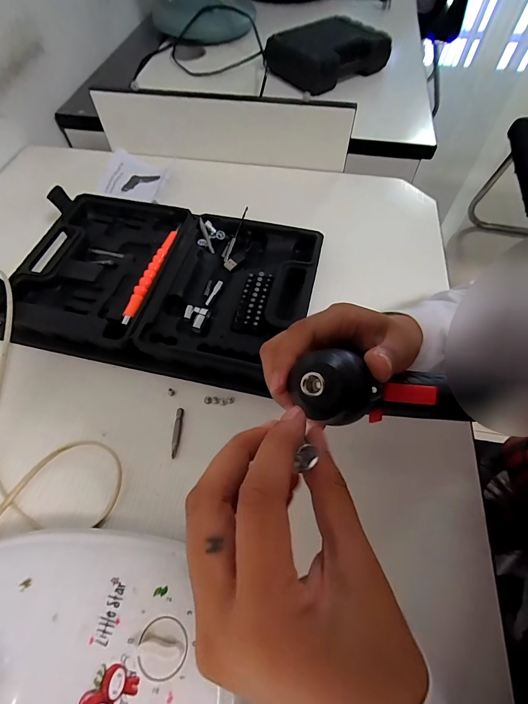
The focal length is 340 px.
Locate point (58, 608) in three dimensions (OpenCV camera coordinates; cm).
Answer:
(-13.6, 17.0, 22.9)

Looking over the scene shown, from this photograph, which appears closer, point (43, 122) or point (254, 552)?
point (254, 552)

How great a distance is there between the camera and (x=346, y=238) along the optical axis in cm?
73.2

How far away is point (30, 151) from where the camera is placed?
22.88 inches

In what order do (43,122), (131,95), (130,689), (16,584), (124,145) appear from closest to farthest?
(130,689), (16,584), (131,95), (124,145), (43,122)

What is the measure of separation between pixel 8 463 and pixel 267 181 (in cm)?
53.7

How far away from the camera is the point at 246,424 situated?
0.338 m

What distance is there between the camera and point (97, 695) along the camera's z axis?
207mm

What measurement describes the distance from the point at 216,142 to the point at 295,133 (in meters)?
0.128

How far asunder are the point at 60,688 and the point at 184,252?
1.250 ft

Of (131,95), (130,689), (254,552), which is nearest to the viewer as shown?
(254,552)

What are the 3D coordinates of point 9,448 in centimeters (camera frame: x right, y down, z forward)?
(-24.4, 9.2, 32.7)

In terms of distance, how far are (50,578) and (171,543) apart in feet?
0.271

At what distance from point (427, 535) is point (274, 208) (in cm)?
56.7

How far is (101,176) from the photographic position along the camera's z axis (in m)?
0.551

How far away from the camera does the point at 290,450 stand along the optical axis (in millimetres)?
130

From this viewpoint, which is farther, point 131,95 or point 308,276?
point 131,95

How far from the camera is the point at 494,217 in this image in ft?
4.674

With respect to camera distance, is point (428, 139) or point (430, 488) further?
point (428, 139)

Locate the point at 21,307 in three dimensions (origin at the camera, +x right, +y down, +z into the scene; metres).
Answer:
(-0.260, -0.048, 0.364)

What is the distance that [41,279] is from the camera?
390 millimetres

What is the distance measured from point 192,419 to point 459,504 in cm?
25.2

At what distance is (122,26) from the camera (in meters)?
0.785
